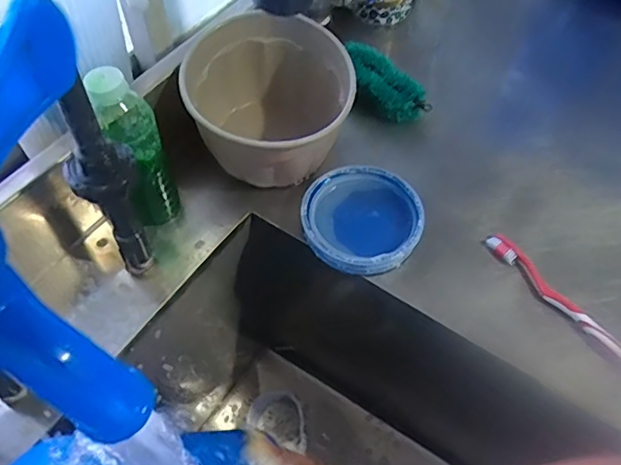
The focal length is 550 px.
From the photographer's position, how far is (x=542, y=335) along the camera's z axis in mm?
521

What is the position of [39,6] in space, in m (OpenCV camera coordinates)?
(-0.054, -0.045, 0.113)

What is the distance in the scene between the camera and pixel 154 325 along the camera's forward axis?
53.6 centimetres

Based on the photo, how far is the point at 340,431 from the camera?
0.819 meters

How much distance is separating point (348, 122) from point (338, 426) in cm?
44.9

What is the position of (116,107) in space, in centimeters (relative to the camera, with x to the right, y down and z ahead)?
(-15.9, -10.3, 46.3)

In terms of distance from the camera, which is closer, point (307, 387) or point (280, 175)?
point (280, 175)

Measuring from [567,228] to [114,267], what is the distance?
48.3cm

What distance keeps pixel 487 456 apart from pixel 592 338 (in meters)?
0.308

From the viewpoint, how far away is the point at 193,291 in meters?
0.576

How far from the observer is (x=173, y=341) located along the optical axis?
0.591m

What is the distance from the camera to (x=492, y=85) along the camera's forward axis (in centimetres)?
94.9

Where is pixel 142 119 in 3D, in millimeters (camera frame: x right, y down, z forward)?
(-144, -98, 486)

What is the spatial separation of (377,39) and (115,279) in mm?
495

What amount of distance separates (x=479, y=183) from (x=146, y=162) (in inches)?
14.17

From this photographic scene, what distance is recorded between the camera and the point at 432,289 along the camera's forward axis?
540mm

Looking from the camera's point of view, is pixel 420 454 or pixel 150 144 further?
pixel 420 454

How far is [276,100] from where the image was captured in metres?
0.649

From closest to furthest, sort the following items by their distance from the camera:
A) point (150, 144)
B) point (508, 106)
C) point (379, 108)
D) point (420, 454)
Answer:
point (150, 144) → point (379, 108) → point (420, 454) → point (508, 106)

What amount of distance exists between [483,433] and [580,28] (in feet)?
2.086

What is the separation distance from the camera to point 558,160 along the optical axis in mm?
632

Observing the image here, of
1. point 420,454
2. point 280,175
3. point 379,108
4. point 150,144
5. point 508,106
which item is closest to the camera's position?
point 150,144

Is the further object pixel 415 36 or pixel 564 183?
pixel 415 36
